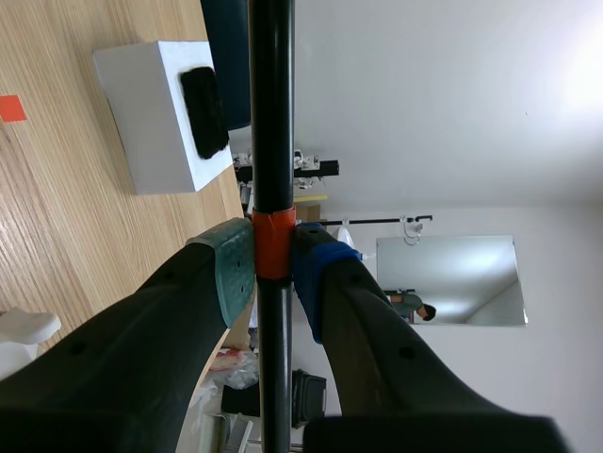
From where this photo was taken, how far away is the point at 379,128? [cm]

I'd say 191.6 centimeters.

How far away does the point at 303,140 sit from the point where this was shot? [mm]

That's 2038 millimeters.

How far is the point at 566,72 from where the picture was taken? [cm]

It's about 151.9 centimeters away.

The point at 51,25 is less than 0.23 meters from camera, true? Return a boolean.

false

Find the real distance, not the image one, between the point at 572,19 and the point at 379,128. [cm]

Just about 87.4 centimeters.

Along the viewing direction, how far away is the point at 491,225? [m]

Maybe 2.650 meters.

